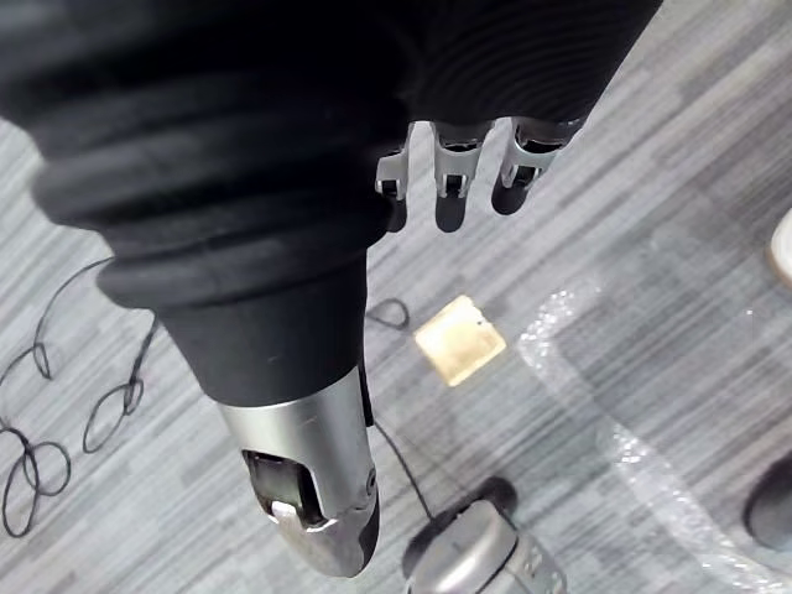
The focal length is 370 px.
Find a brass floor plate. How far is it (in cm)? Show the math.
Location: (462, 340)
Endpoints: (430, 361), (486, 319)
Apparent span = sqrt((486 - 430)^2 + (361 - 319)^2) = 70 px
Physical span ≈ 11.4 cm
Depth = focal length * physical span / apparent span = 370 * 11.4 / 70 = 60.3 cm
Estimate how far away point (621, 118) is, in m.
0.589
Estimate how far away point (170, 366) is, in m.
0.832
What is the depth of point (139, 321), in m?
0.911
